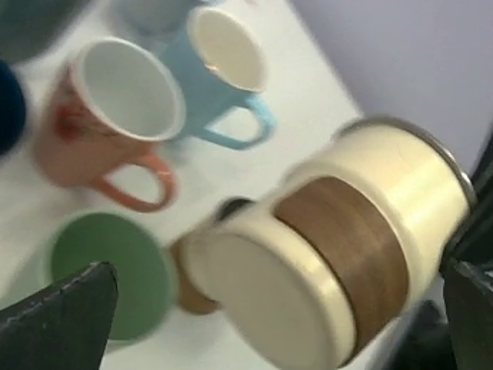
Q: Gripper yanks the mint-green cup sideways, camera view: which way does it go, right or left?
A: Right.
Q: Cropping away the upper part of the picture bit by bit, which of the mint-green cup or the salmon-pink mug is the last to remain?
A: The mint-green cup.
Q: In photo terms, if a rope tied to the salmon-pink mug is pulled rightwards, does the salmon-pink mug move away from the centre or toward the centre?
A: Toward the centre.
Q: If the gripper must avoid moving toward the mint-green cup, should it shift left or right in the camera image?
A: Right.
